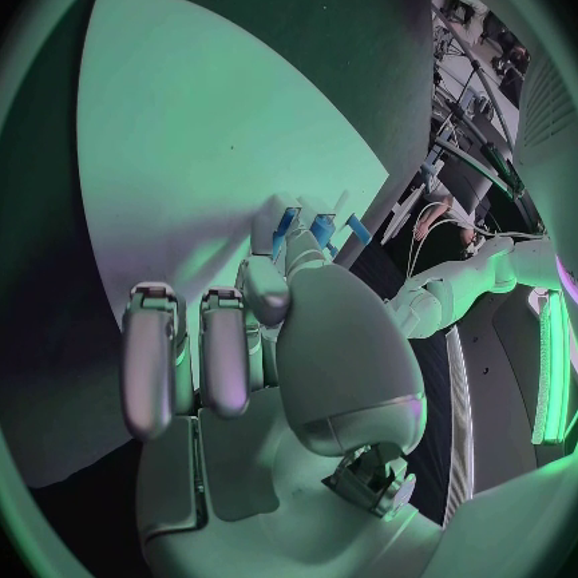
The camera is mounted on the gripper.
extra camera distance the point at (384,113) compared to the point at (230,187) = 5 centimeters
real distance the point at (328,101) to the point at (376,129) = 10 centimeters
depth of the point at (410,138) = 24 centimeters
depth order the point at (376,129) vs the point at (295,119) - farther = the point at (376,129)
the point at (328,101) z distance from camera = 9 centimeters
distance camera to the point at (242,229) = 12 centimeters
